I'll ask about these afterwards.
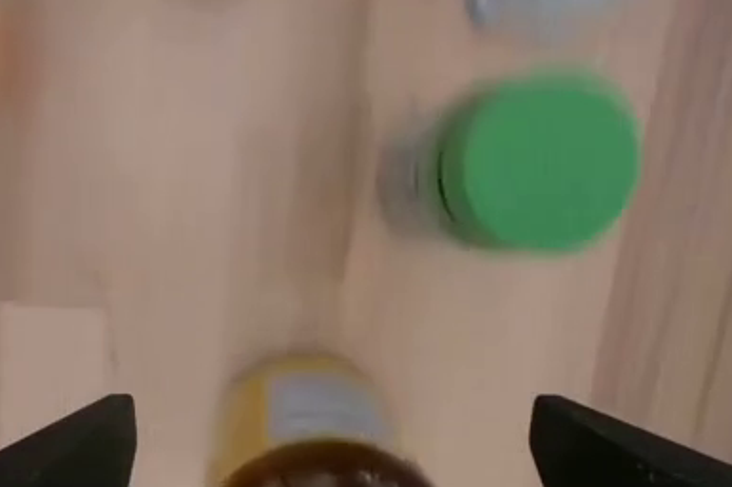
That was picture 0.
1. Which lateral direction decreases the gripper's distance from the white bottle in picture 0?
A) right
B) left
A
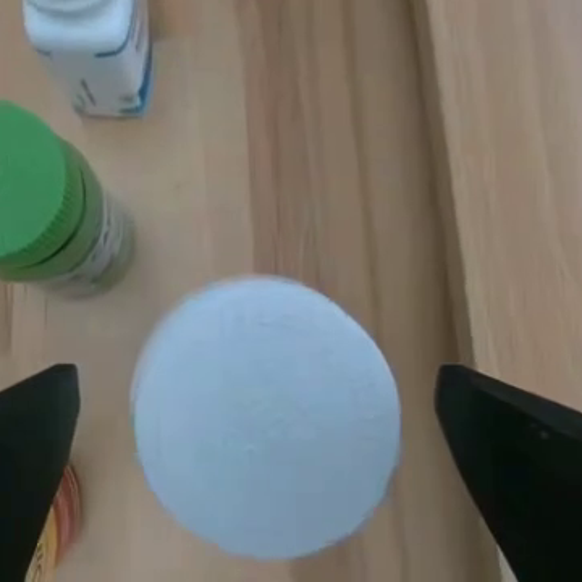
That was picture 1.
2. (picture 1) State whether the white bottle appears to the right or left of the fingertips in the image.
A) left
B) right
A
